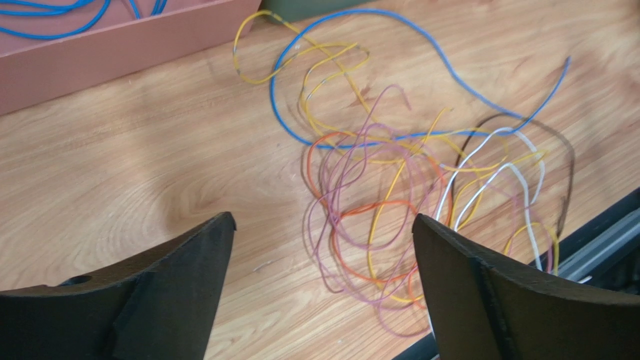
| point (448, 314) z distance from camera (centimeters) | 11 |
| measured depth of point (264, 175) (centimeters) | 22 |
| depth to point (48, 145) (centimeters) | 18 |
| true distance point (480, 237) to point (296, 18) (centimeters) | 24 |
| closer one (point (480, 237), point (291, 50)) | point (291, 50) |
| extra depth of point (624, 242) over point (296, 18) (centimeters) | 15 |
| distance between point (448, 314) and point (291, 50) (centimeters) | 19 |
